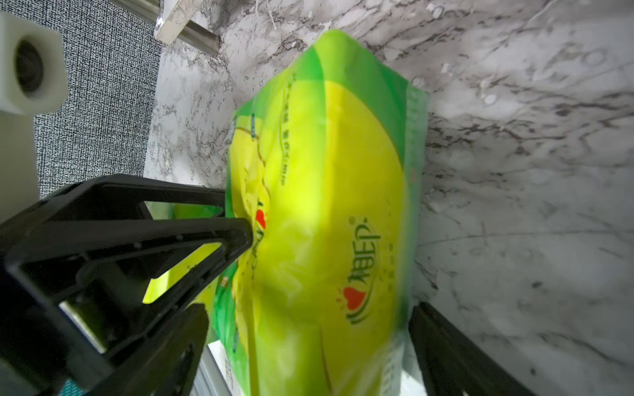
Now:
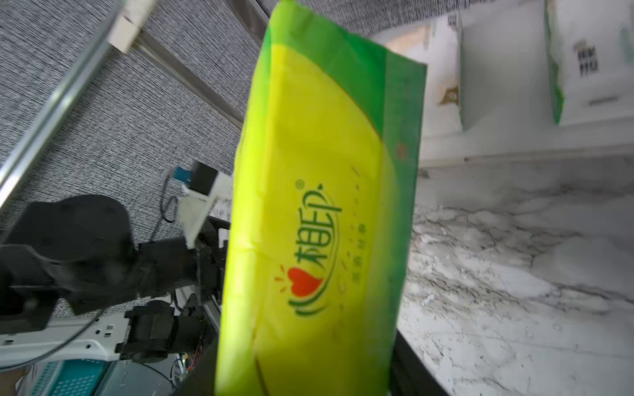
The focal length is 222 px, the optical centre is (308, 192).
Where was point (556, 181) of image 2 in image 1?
out of view
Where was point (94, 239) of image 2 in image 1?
moved
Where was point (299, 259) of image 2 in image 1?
moved
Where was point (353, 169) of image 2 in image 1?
moved
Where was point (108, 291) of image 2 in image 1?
moved
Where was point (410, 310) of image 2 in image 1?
hidden
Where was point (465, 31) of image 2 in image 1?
out of view
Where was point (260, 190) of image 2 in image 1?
moved
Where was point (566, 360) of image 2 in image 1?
out of view
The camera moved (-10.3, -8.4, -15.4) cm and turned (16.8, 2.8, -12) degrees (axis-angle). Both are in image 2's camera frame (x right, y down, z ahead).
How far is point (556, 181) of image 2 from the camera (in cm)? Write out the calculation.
In image 1: out of view, so can't triangulate
Depth by eye ≈ 24.4 cm
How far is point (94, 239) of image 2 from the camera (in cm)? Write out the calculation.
In image 1: it moved, so can't triangulate
Depth by eye ≈ 17.5 cm
